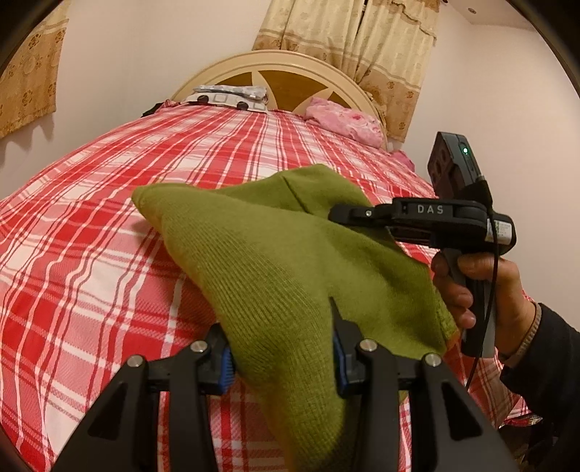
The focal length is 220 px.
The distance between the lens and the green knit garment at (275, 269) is 10cm.
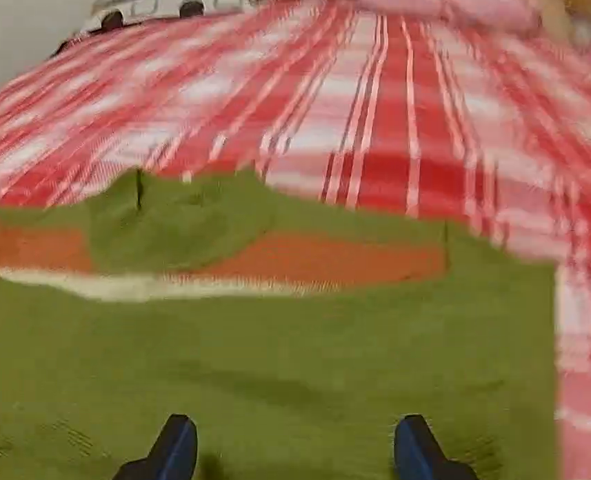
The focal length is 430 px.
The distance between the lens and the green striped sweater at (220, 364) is 18cm.
